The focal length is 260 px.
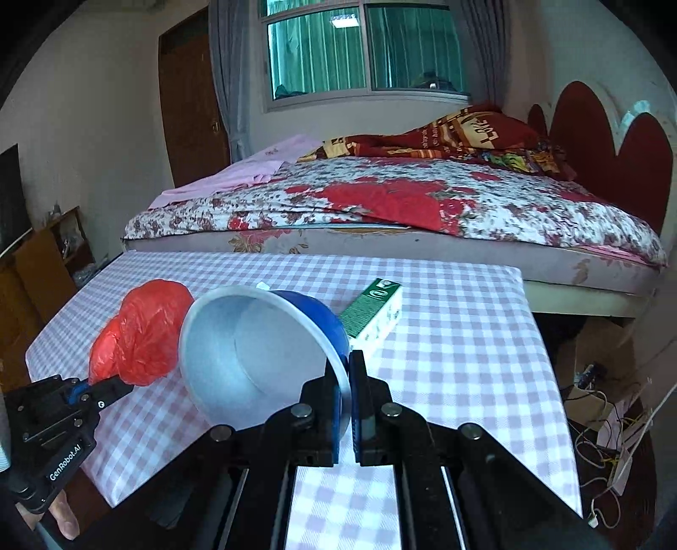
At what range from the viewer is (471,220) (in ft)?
1.534

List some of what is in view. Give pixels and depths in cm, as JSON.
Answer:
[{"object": "tilted blue cup", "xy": [262, 351], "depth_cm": 13.2}, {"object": "tabletop", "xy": [466, 339], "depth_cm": 29.8}]

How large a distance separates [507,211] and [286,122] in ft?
6.066

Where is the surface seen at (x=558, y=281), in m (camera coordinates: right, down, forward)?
(0.525, -0.026, 0.467)

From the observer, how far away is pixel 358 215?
52.5 centimetres

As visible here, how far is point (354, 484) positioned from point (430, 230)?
0.459 m

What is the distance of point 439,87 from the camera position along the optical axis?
1.406 meters

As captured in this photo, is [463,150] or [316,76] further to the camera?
[316,76]

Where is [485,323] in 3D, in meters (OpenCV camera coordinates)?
(0.196, 0.042, 0.314)

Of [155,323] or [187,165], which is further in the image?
[187,165]

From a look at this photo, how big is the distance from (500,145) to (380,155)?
598 millimetres

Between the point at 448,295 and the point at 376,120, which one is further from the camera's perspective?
the point at 376,120

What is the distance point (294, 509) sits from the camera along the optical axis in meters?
0.160

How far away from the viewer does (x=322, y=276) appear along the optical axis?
446 mm

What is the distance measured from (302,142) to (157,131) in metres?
1.849

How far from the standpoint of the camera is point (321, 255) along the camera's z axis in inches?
19.96

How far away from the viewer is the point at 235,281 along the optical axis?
1.516 feet

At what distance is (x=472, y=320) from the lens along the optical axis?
321 millimetres
